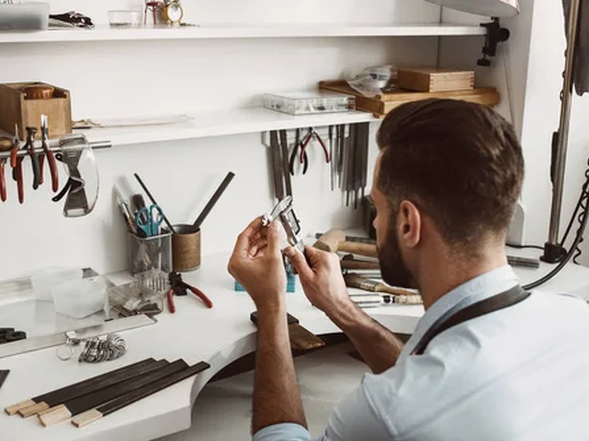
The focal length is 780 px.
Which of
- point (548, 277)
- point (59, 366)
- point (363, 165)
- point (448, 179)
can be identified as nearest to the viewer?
point (448, 179)

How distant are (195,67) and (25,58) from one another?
1.63 ft

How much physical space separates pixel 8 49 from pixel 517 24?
1.55 metres

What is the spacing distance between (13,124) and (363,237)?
1188mm

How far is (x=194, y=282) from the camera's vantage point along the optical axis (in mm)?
2242

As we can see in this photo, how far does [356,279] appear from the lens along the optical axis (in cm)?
221

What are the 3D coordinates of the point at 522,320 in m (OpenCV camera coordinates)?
(0.33, 0.15, 1.15)

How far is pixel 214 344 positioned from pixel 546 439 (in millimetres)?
941

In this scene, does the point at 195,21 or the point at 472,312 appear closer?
the point at 472,312

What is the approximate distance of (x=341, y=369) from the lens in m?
2.18

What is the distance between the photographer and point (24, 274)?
217cm

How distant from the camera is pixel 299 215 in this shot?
8.65 feet

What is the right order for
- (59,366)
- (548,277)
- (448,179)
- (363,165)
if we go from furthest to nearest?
(363,165), (548,277), (59,366), (448,179)

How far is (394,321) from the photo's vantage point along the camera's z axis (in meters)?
2.07

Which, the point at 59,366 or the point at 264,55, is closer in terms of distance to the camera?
the point at 59,366

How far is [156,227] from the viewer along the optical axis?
7.32ft

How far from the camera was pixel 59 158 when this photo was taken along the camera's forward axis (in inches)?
76.3

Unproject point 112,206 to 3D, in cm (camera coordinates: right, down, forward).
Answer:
(-53, -4, 228)

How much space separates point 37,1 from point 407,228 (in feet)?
4.07

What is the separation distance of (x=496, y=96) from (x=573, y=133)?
0.34 meters

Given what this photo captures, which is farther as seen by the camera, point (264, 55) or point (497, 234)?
point (264, 55)

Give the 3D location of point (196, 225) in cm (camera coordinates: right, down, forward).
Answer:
(-29, 2, 236)

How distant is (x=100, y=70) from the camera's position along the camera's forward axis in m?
2.16
